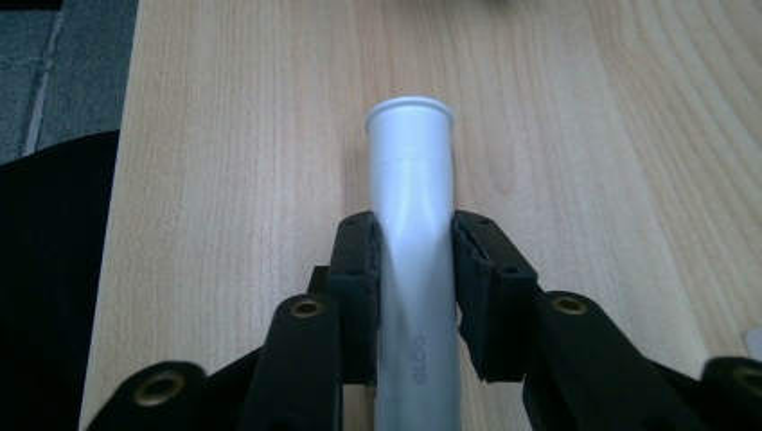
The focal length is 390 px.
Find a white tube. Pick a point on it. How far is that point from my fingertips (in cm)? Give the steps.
Where the fingertips would meet: at (411, 238), depth ≈ 11.2 cm
White tube: at (408, 123), depth ≈ 8.6 cm
Forward = object depth − fingertip depth = 8.6 − 11.2 = -2.6 cm
Right of the fingertips ≈ -0.3 cm
Down from the fingertips ≈ -2.7 cm
Total distance = √(forward² + right² + down²) = √((-2.6)² + (-0.3)² + (-2.7)²) = 3.8 cm
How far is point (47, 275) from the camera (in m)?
0.188
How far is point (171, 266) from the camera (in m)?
0.115
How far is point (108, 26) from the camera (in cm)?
92.1
